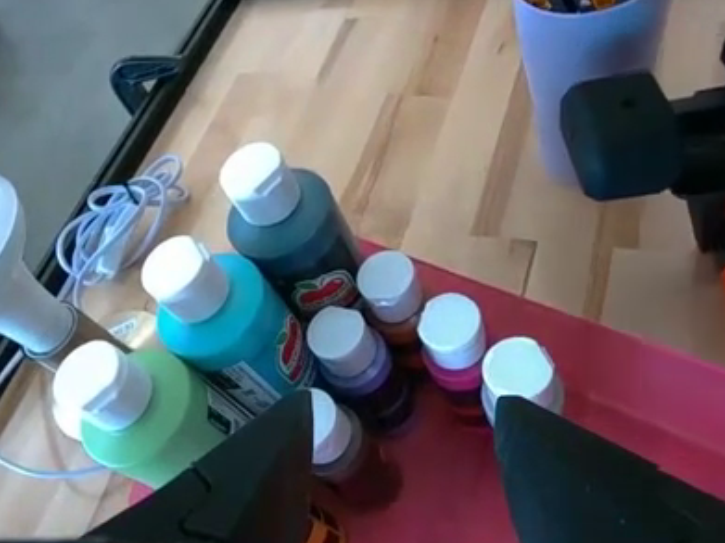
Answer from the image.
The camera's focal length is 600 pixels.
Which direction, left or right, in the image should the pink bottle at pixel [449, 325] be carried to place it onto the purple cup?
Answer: right
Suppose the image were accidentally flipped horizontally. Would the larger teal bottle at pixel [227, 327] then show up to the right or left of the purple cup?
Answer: right
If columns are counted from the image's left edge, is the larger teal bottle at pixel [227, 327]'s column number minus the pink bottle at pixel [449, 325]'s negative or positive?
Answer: negative
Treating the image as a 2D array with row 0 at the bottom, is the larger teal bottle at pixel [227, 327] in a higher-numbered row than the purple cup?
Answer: no
